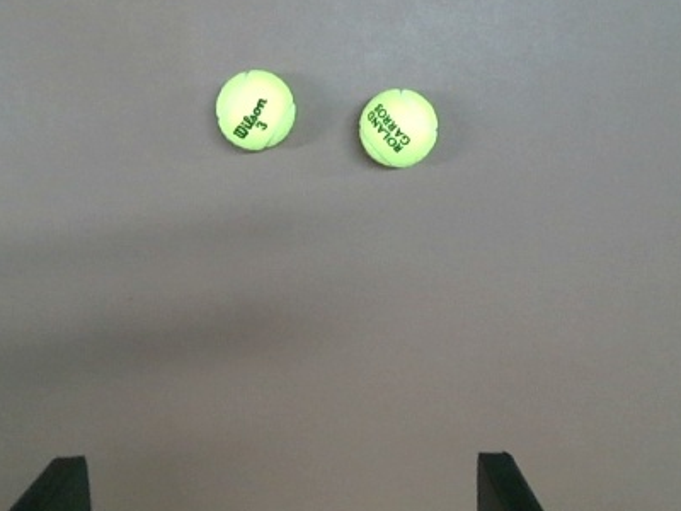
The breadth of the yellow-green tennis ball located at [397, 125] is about 6.5 cm.
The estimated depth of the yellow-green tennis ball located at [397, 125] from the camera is 55.2 cm.
